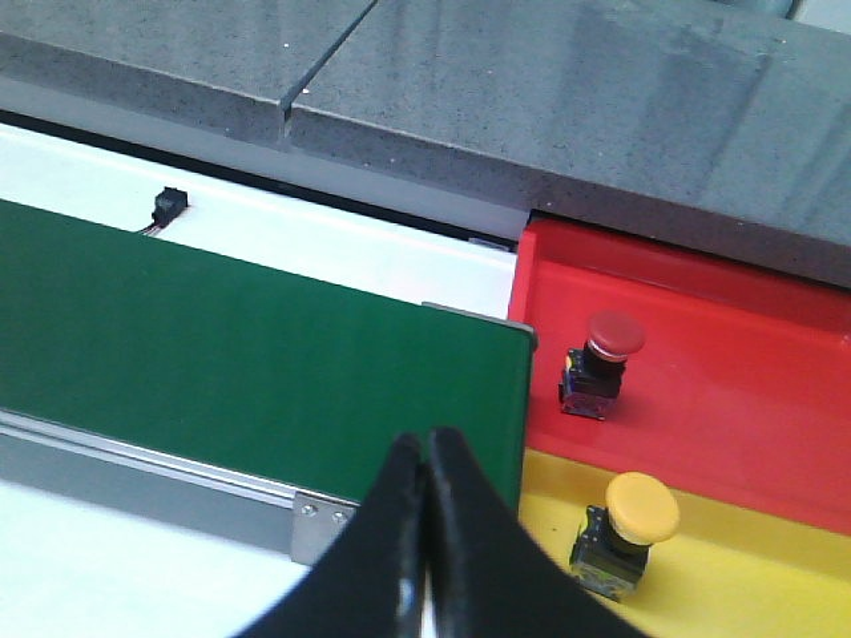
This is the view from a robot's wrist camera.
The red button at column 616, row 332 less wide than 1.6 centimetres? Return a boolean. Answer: false
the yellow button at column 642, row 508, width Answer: 3.6 centimetres
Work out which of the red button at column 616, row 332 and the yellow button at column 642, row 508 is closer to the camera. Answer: the yellow button
